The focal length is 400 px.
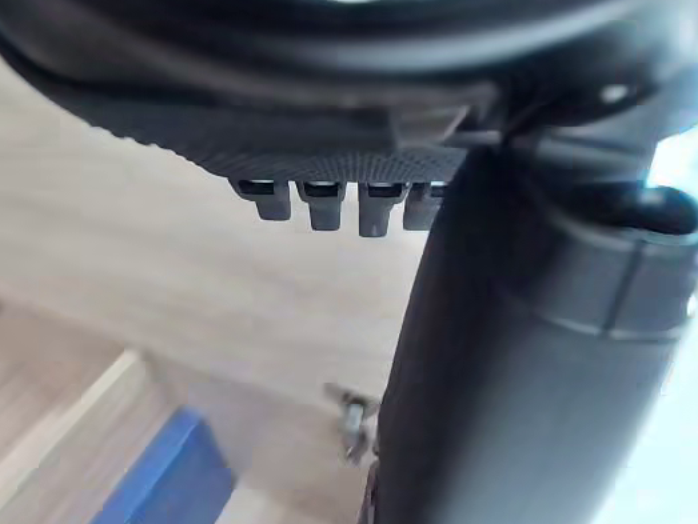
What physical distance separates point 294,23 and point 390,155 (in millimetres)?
23

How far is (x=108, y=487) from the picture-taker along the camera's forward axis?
16.76 inches

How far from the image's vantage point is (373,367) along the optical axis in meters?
0.312

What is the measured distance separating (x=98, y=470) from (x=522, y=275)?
19.89 inches

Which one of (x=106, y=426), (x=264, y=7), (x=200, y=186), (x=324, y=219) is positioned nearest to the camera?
(x=264, y=7)

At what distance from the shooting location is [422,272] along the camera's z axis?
62 mm

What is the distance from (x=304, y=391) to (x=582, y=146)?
1.163 ft

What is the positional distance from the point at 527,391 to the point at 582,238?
0.76 inches

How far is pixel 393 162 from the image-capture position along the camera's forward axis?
0.206 feet

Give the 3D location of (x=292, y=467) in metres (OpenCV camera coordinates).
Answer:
(-0.068, 0.249, 0.474)

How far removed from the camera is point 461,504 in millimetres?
55

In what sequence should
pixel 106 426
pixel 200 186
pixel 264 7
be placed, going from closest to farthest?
1. pixel 264 7
2. pixel 200 186
3. pixel 106 426

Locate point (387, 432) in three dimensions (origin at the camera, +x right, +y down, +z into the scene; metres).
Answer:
(0.007, 0.029, 0.067)

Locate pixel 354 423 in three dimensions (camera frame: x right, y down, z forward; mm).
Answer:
(5, 145, 352)

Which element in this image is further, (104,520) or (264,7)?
(104,520)

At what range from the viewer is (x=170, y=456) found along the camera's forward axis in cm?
45.1

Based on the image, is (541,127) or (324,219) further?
(324,219)

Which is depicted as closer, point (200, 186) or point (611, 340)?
point (611, 340)

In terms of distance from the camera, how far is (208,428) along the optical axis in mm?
500

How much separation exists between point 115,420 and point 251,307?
0.216 metres

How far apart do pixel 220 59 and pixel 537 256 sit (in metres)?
0.040

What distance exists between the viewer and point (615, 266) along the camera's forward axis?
0.041 metres

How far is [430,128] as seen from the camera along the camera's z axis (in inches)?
1.93
